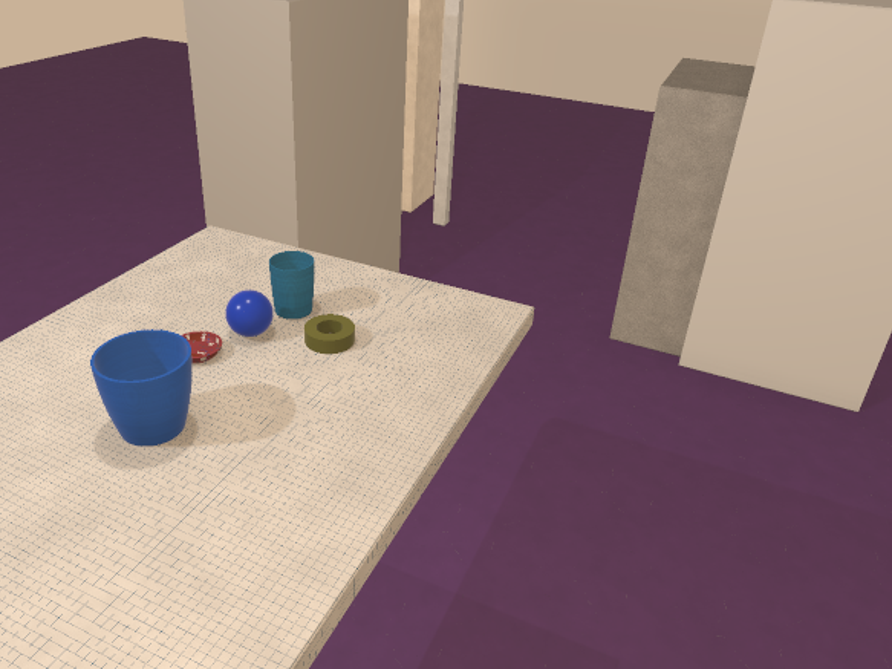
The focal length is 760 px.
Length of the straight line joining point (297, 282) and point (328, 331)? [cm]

7.1

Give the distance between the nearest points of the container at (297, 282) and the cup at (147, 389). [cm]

19.2

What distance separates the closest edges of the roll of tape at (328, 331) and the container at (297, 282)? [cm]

3.2

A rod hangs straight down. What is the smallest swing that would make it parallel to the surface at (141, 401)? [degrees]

6

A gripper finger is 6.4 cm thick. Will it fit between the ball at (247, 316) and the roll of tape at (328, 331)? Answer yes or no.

No

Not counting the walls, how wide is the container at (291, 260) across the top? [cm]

5.3

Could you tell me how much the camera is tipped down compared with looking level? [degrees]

32

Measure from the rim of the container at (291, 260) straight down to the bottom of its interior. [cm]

6.9

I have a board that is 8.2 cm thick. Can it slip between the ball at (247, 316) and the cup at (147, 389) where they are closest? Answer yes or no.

Yes

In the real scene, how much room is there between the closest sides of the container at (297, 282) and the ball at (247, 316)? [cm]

2.0

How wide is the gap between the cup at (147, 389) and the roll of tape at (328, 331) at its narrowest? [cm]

16.6

